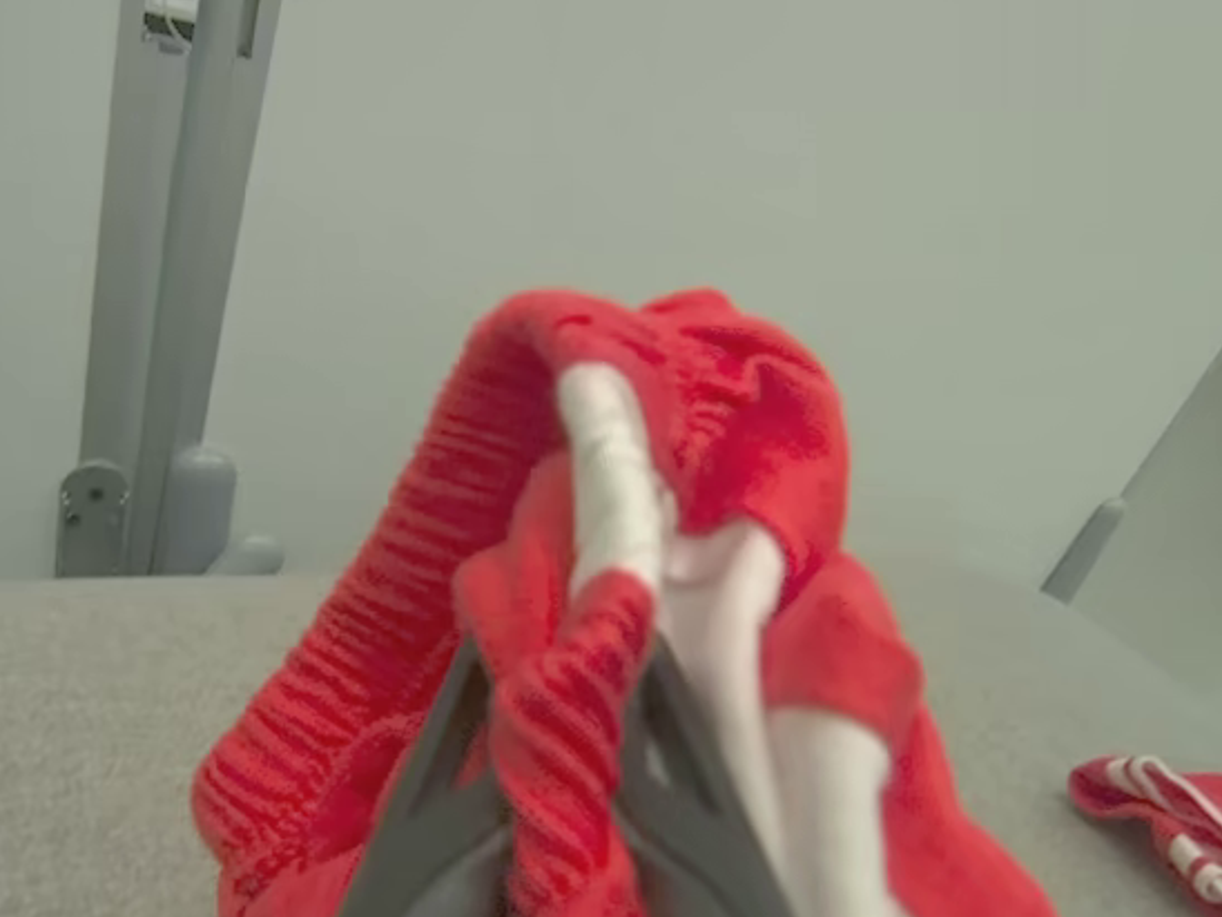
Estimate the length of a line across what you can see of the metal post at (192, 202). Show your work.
Physical size ≈ 7.0 cm
Opposite edges: (104, 192), (244, 208)
Size in pixels = √((244 − 104)² + (208 − 192)²) = 141 px
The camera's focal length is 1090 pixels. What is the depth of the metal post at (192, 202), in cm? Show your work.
Distance = focal length × physical size ÷ size in pixels = 1090 × 7.0 ÷ 141 = 54.1 cm
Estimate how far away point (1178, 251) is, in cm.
96.0
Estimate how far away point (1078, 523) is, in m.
1.173
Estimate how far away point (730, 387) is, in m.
0.110
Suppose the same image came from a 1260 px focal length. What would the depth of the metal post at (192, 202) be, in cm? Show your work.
Distance = focal length × physical size ÷ size in pixels = 1260 × 7.0 ÷ 141 = 62.6 cm
